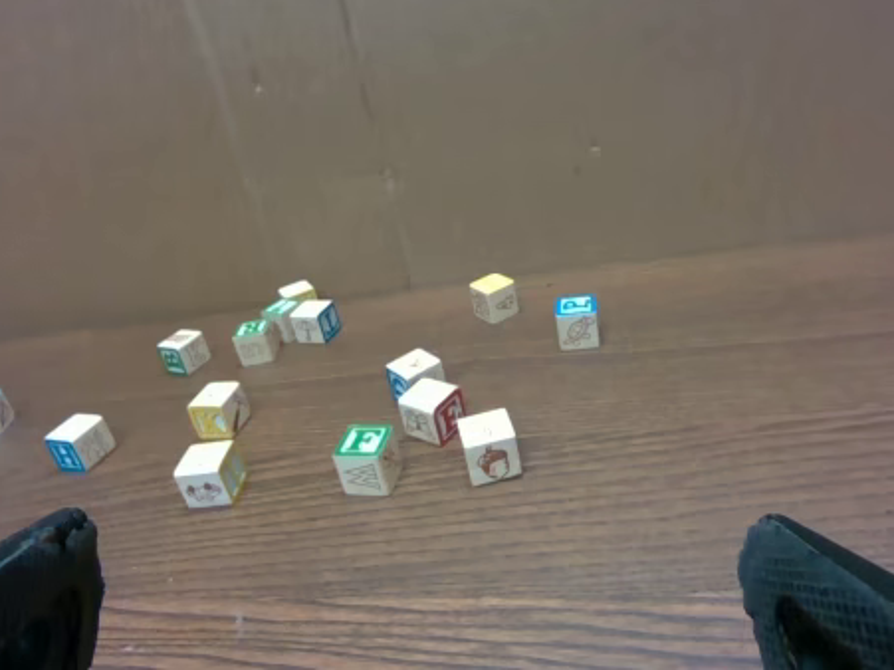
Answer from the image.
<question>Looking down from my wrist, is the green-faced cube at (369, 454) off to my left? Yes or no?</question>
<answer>Yes.</answer>
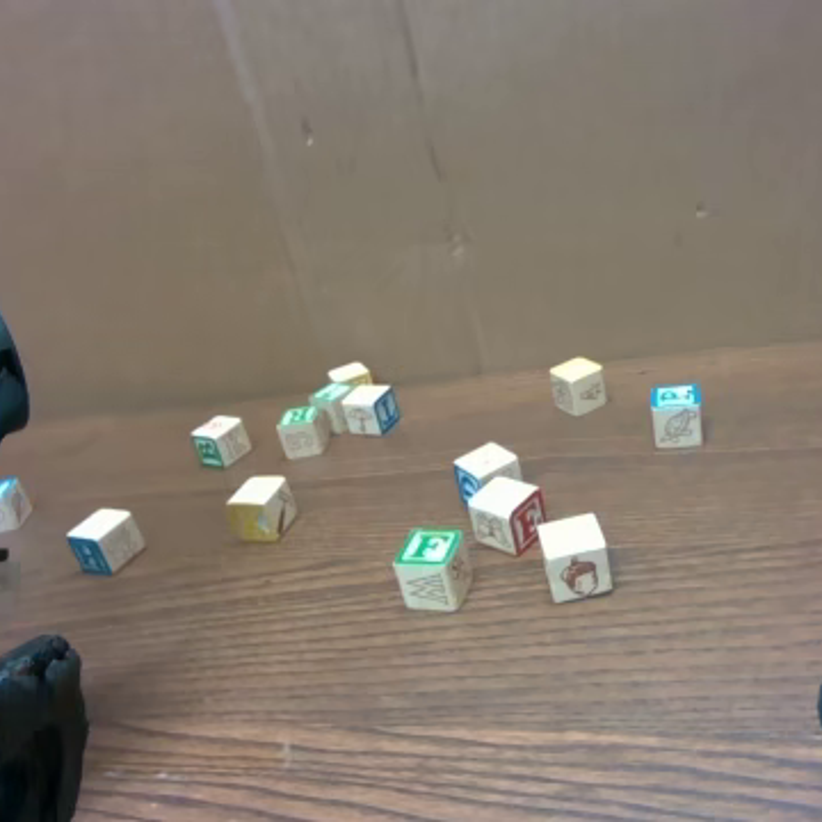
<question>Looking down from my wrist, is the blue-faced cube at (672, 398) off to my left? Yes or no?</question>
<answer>No.</answer>
